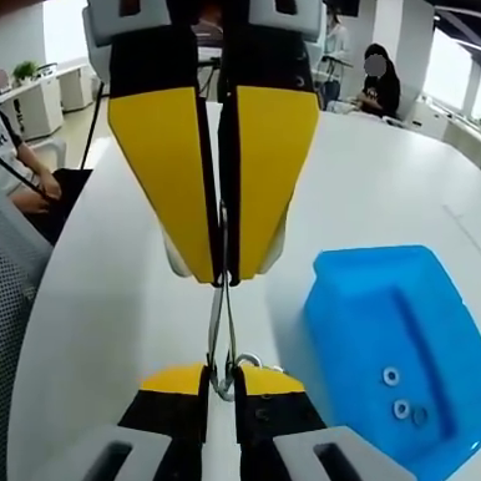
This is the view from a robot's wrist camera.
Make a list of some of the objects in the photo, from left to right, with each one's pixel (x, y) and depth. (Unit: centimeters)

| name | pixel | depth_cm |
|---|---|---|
| white cabinet | [75, 84] | 278.9 |
| metal ring | [390, 375] | 15.0 |
| metal ring | [401, 409] | 13.0 |
| white cabinet | [425, 120] | 222.6 |

